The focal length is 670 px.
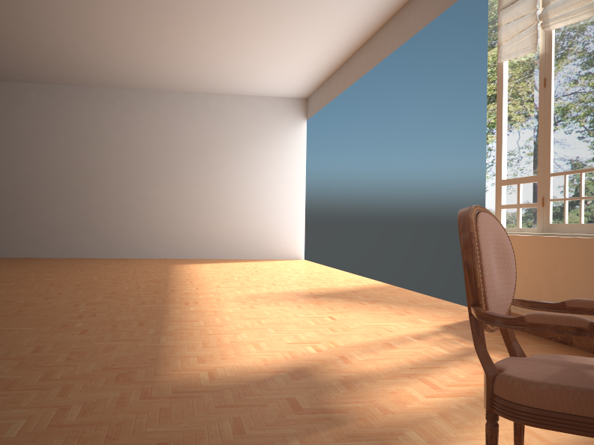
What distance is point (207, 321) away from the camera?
5.85m

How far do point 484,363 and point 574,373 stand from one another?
26cm

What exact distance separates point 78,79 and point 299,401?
43.1ft

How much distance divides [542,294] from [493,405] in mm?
3532

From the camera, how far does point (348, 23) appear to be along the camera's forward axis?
10297 mm

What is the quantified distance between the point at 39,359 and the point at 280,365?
4.85 ft

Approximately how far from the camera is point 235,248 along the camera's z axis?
1615cm

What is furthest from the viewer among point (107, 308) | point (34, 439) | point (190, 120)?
point (190, 120)

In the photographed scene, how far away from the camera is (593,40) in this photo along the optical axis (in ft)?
16.0

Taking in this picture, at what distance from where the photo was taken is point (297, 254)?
53.9 feet

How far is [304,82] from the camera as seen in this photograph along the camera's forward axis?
14655 millimetres

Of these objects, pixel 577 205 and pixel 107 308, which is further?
pixel 107 308

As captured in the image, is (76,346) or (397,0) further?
(397,0)

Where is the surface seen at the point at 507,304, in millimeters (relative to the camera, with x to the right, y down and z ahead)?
(694, 271, 2181)

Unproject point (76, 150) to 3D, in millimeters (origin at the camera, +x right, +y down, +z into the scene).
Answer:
(-5112, -1676, 15499)

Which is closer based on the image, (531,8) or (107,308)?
(531,8)

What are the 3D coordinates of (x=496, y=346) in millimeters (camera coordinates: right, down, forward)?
(1441, 898, 4790)

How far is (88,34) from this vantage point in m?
11.2

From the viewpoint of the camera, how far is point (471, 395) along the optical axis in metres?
3.38

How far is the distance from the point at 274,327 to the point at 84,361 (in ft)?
6.06

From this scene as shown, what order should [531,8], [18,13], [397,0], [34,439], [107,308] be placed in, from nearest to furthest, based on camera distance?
[34,439] → [531,8] → [107,308] → [397,0] → [18,13]

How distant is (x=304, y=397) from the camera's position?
3302mm

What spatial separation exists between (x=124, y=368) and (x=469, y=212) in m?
2.56
